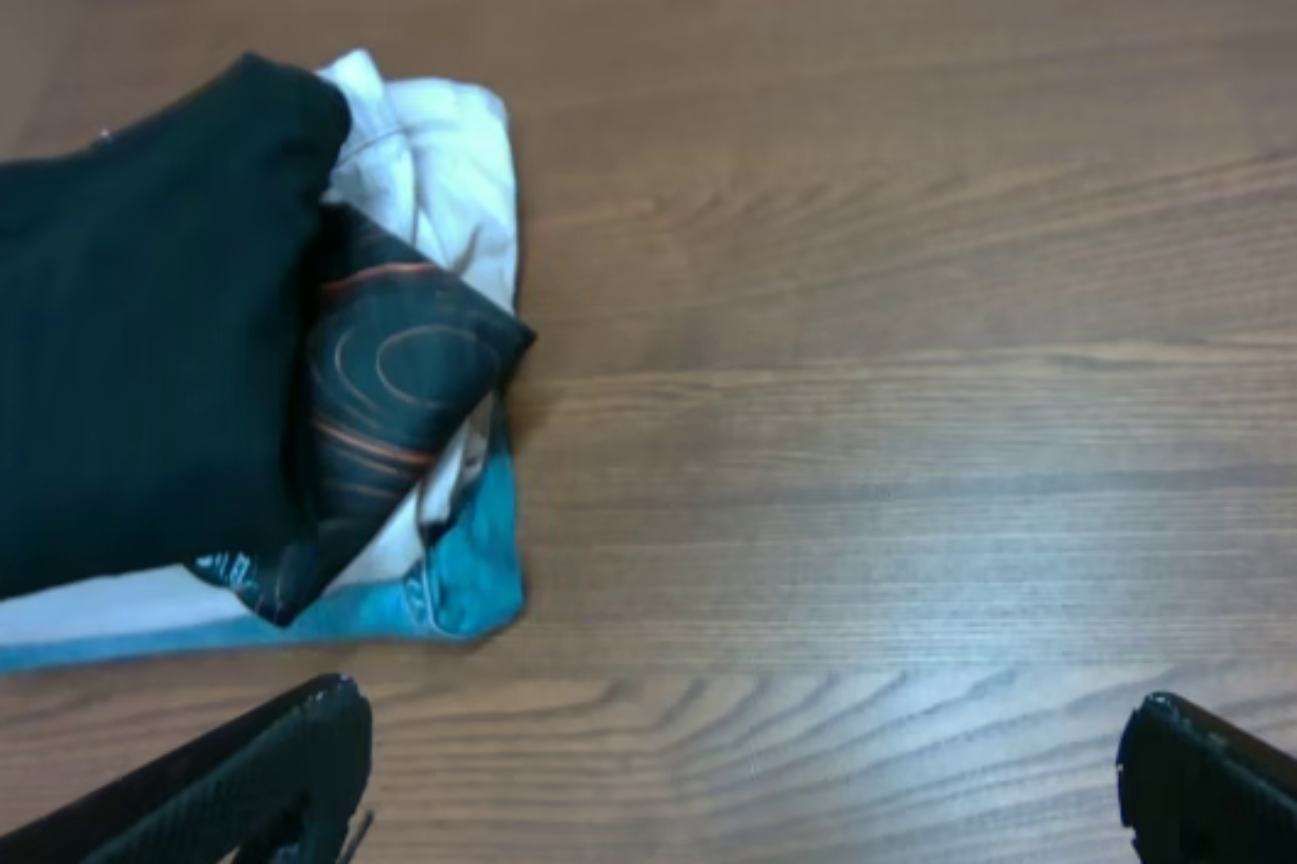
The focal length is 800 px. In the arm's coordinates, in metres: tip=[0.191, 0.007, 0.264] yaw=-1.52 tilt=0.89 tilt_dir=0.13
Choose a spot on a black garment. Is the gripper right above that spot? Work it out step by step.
Black garment: at (138, 238)
Going straight down, the gripper lands at: (803, 782)
Error right in the picture ~ -0.232 m
Error up in the picture ~ 0.173 m
Picture right, in the arm's axes = (cos(yaw), sin(yaw)) = (cos(-1.52), sin(-1.52)) = (0.051, -0.999)
Picture up, in the arm's axes = (-sin(yaw), cos(yaw)) = (0.999, 0.051)
Move = error right * picture right + error up * picture up = -0.232 * (0.051, -0.999) + 0.173 * (0.999, 0.051) = (0.161, 0.241) m
Goal = tip + move = (0.191, 0.007) + (0.161, 0.241) = (0.352, 0.248) m
Distance to move = sqrt(0.161**2 + 0.241**2) = 0.290 m
Lined up (within 0.02 m)? 0.290 >= 0.02, so no
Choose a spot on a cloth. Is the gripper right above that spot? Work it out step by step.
Cloth: at (424, 172)
Going straight down, the gripper lands at: (803, 782)
Error right in the picture ~ -0.197 m
Error up in the picture ~ 0.299 m
Picture right, in the arm's axes = (cos(yaw), sin(yaw)) = (cos(-1.52), sin(-1.52)) = (0.051, -0.999)
Picture up, in the arm's axes = (-sin(yaw), cos(yaw)) = (0.999, 0.051)
Move = error right * picture right + error up * picture up = -0.197 * (0.051, -0.999) + 0.299 * (0.999, 0.051) = (0.289, 0.212) m
Goal = tip + move = (0.191, 0.007) + (0.289, 0.212) = (0.480, 0.219) m
Distance to move = sqrt(0.289**2 + 0.212**2) = 0.358 m
Lined up (within 0.02 m)? 0.358 >= 0.02, so no
